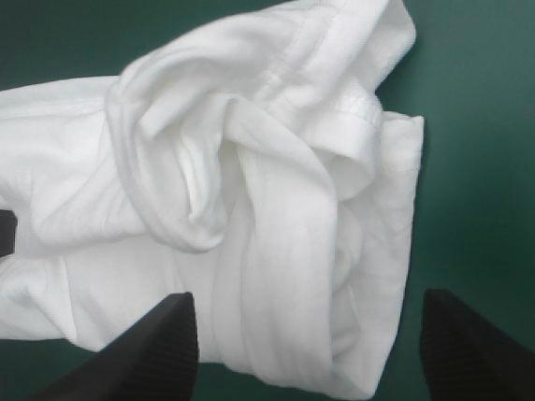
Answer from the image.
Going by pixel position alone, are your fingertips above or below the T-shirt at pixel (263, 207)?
In the frame, the fingertips are below the T-shirt at pixel (263, 207).
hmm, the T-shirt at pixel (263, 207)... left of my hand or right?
Hmm, left.
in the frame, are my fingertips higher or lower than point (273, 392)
The fingertips are higher in the frame.
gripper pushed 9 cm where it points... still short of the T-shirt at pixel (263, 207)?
no
